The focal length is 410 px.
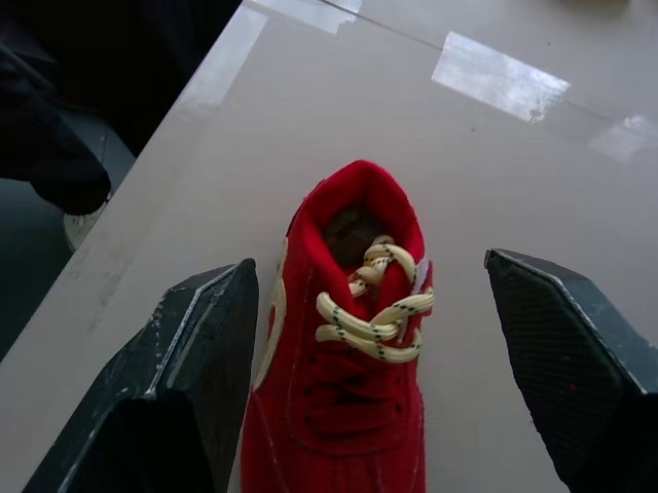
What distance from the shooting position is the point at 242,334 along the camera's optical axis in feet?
0.281

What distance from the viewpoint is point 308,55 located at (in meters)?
0.284

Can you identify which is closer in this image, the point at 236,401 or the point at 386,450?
the point at 236,401

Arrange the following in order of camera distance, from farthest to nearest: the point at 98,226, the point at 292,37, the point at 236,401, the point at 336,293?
the point at 292,37 → the point at 98,226 → the point at 336,293 → the point at 236,401

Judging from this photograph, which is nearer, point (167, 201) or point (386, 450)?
point (386, 450)

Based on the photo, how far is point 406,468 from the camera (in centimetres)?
15.2

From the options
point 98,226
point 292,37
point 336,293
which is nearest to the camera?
point 336,293

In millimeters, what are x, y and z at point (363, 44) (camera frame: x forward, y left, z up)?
(301, -22, 150)

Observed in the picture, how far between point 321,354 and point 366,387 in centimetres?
2.0

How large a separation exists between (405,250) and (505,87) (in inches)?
8.83

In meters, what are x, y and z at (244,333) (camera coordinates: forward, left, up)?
(0.087, 0.019, -0.019)

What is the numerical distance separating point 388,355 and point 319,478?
0.050m

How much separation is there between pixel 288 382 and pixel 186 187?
0.414 feet

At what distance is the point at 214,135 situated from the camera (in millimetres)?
239

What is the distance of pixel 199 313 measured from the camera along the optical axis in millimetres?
70

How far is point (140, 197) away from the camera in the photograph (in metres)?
0.215

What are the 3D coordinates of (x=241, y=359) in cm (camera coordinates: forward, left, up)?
(8.4, 1.9, -2.4)

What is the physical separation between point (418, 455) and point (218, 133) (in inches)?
7.83

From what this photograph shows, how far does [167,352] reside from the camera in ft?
0.201

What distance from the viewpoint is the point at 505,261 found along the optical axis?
0.308 feet

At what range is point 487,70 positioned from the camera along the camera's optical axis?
1.049 feet

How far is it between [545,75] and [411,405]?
0.996ft

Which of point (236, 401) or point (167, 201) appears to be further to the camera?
point (167, 201)
